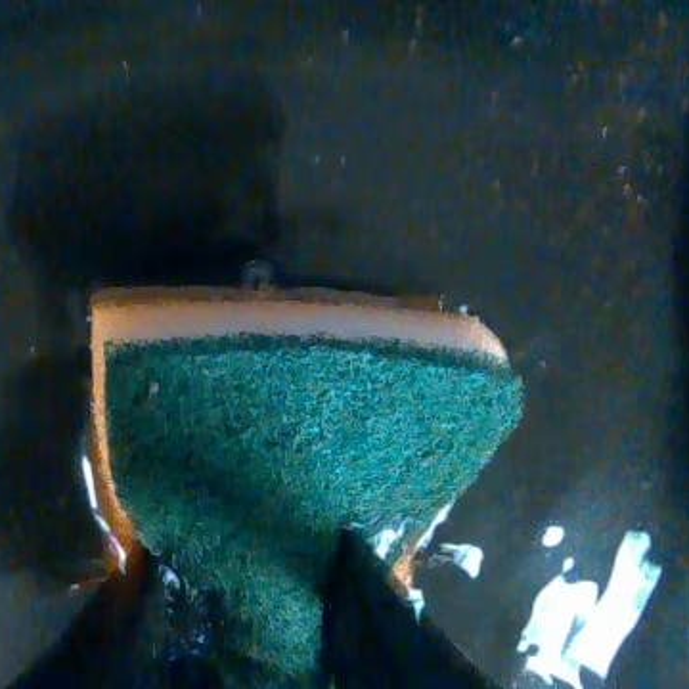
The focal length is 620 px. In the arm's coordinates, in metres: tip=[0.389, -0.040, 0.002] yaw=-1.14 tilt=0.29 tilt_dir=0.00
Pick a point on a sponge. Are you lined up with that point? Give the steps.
Sponge: pixel (293, 431)
Spot straight below the gripper: (250, 565)
Error right in the image ≈ 0.004 m
Error up in the image ≈ 0.026 m
Image right, in the arm's axes = (cos(yaw), sin(yaw)) = (cos(-1.14), sin(-1.14)) = (0.418, -0.909)
Image up, in the arm's axes = (-sin(yaw), cos(yaw)) = (0.909, 0.418)
Move = error right × image right + error up × image up = 0.004 × (0.418, -0.909) + 0.026 × (0.909, 0.418) = (0.025, 0.007) m
New position = tip + move = (0.389, -0.040) + (0.025, 0.007) = (0.414, -0.033) m
Distance to move = √(0.025² + 0.007²) = 0.026 m
Lined up (within 0.02 m)? 0.026 ≥ 0.02, so no
